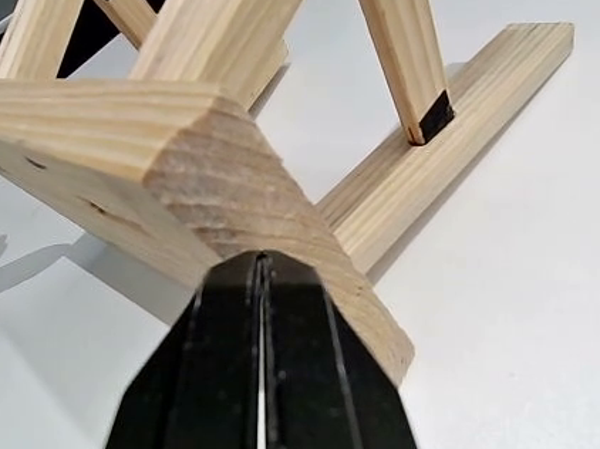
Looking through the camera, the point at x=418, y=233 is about 9 in away.
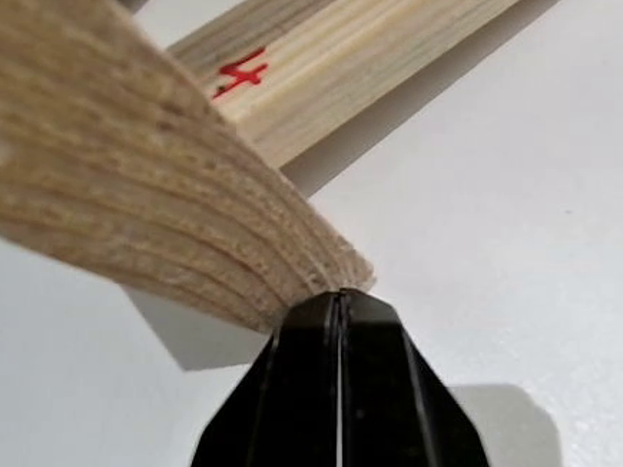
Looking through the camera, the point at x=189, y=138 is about 3 in away.
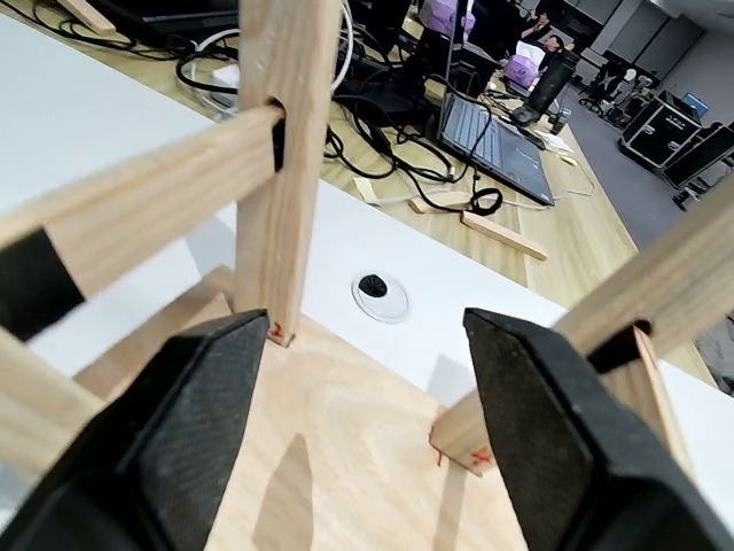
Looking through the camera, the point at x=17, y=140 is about 10 in away.
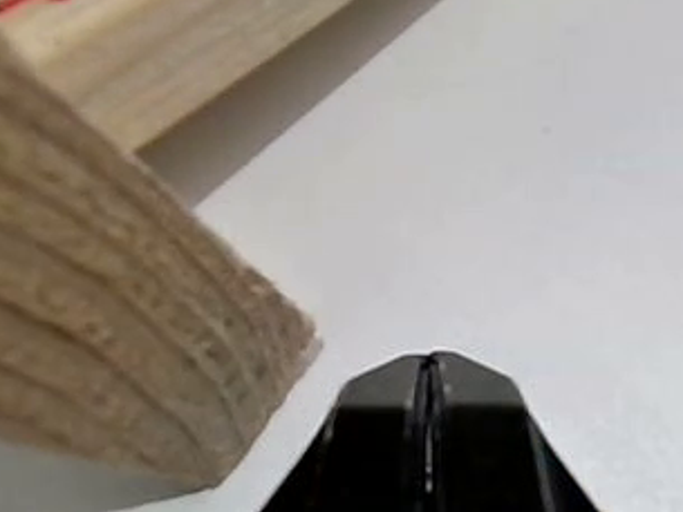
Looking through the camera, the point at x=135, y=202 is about 3 in away.
